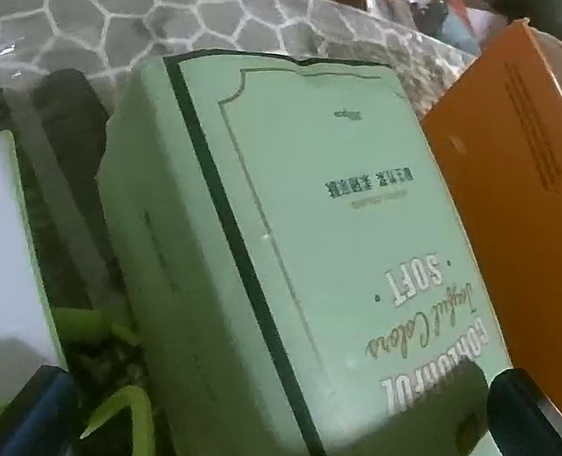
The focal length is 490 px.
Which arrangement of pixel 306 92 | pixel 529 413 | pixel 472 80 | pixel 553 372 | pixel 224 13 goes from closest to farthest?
pixel 529 413, pixel 306 92, pixel 553 372, pixel 472 80, pixel 224 13

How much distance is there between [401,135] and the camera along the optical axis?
124mm

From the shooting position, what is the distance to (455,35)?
654 mm

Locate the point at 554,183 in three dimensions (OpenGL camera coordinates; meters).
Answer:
(0.106, 0.018, -0.170)

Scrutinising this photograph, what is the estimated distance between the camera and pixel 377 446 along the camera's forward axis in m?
0.088

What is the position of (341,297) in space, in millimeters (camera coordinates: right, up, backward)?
(12, -14, -95)

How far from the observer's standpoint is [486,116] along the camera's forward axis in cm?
21.0

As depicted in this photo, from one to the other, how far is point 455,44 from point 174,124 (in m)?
0.664

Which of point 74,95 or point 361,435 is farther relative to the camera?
point 74,95

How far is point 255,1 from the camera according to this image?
268 mm

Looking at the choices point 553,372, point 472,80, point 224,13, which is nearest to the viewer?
point 553,372

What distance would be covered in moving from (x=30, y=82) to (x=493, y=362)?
20.5cm

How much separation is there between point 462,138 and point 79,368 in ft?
0.642

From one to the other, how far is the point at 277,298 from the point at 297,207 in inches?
0.76

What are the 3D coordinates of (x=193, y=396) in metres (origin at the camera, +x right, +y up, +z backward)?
(-0.021, -0.040, -0.112)

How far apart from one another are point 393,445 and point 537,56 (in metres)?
0.173

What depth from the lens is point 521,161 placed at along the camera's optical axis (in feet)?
0.618

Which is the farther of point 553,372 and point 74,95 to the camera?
point 74,95

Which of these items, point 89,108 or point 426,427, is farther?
point 89,108

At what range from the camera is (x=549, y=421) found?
0.080m

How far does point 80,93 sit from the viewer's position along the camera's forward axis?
0.194 m

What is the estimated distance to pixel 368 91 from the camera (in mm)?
122

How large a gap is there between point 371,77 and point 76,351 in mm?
125
